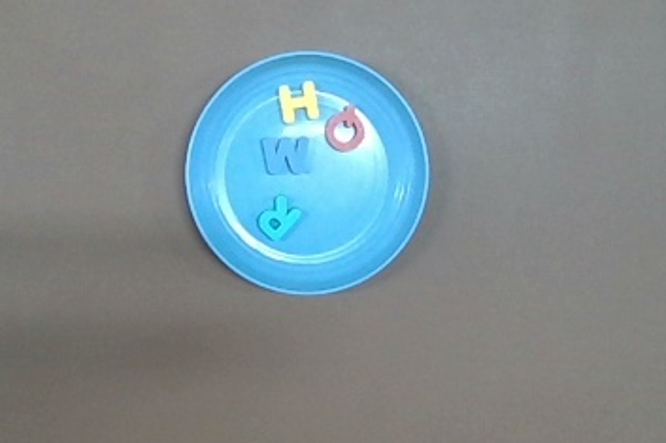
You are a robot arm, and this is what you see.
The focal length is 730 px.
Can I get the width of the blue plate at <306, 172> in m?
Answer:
approximately 0.197m
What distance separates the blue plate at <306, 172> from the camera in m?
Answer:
approximately 0.612m
